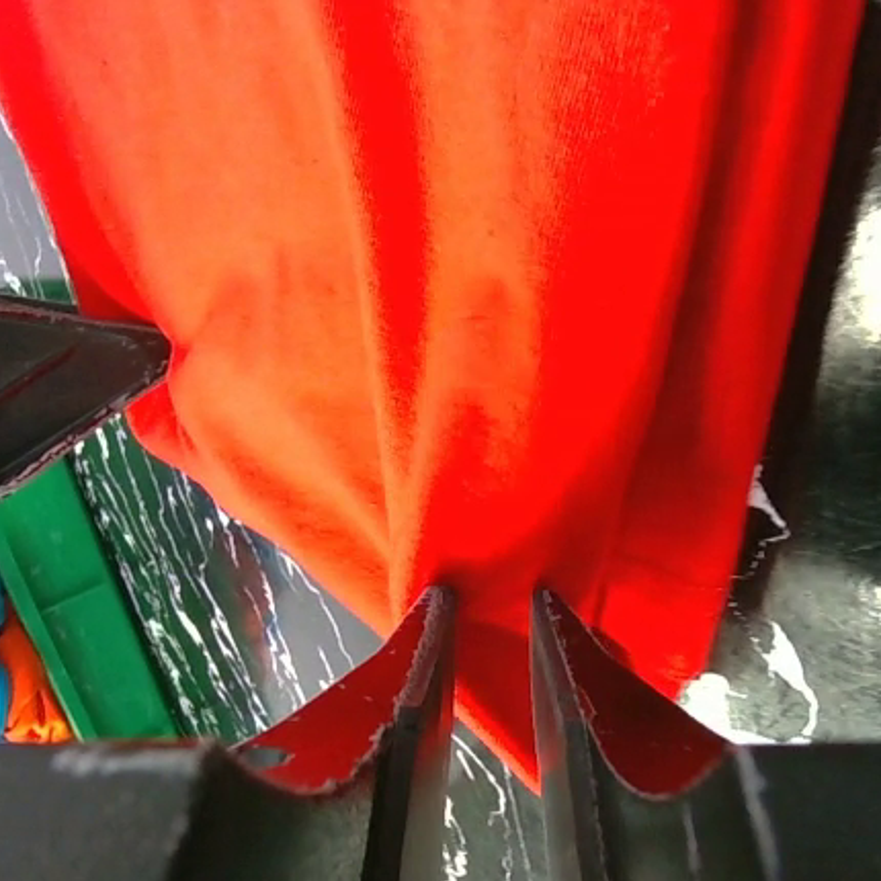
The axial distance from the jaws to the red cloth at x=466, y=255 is 4.0 cm.
